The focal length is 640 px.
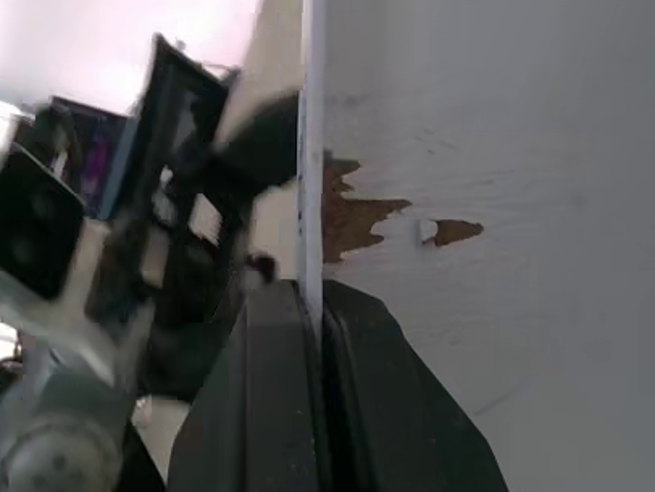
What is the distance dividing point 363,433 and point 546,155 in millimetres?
87

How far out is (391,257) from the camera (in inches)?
4.84

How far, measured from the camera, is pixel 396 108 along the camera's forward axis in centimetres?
12.8

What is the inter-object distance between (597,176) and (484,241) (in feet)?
0.090

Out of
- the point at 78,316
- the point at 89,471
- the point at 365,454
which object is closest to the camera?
the point at 365,454

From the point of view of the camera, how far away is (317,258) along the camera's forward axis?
0.090 meters

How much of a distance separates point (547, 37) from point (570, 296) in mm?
53

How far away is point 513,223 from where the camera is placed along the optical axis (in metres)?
0.129

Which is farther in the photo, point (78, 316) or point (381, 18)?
point (78, 316)

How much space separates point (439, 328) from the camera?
0.400ft

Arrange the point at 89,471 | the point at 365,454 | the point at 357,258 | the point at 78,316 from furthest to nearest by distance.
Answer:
1. the point at 89,471
2. the point at 78,316
3. the point at 357,258
4. the point at 365,454

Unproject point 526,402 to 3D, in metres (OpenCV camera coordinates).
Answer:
(0.037, 0.029, 0.124)

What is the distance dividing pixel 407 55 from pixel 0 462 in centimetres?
23.0

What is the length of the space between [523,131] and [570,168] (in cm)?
1.2

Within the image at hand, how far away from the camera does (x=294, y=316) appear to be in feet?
0.262

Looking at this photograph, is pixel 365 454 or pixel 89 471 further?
pixel 89 471

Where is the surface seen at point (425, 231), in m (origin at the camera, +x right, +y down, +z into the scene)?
(0.018, -0.003, 0.126)

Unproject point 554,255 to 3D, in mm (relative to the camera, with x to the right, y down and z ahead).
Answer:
(43, 2, 128)

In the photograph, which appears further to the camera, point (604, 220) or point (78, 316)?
point (78, 316)

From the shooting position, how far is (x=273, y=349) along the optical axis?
7.4 cm

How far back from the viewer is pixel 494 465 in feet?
0.219

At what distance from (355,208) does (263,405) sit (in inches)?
2.45

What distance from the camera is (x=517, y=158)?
13.2 centimetres
